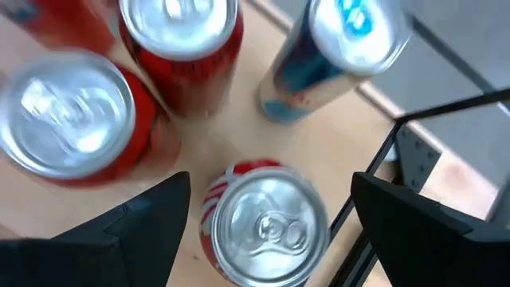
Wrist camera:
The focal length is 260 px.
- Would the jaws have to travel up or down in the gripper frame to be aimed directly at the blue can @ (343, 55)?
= up
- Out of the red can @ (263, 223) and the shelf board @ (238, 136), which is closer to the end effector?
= red can
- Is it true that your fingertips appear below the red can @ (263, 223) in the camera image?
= no
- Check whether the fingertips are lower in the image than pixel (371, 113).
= yes
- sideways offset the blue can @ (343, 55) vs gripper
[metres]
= 0.031 right
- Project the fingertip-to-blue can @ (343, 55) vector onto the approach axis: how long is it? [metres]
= 0.032
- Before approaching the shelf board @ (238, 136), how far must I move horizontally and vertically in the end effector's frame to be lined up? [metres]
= 0.025 left, 0.025 down
